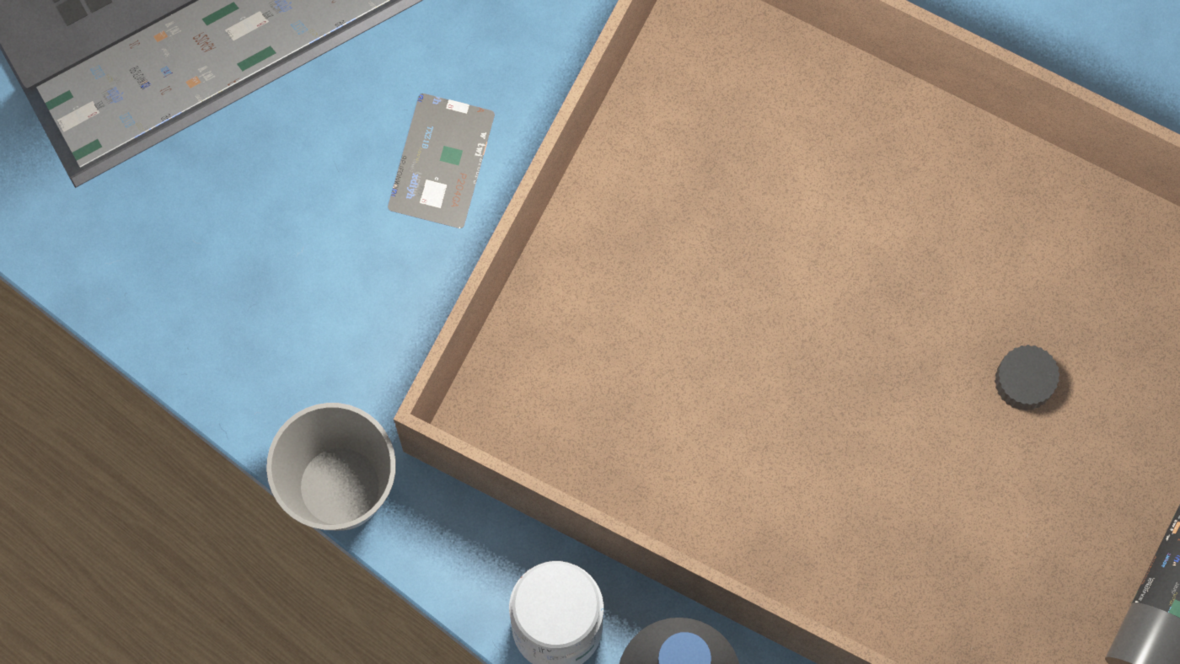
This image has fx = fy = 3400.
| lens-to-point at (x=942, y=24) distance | 2.22 meters |
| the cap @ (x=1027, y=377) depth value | 2.27 meters |
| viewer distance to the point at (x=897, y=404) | 2.29 meters |
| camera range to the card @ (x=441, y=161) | 2.32 meters |
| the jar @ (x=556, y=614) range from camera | 2.14 meters |
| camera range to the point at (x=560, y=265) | 2.31 meters |
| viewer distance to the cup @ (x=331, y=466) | 2.28 meters |
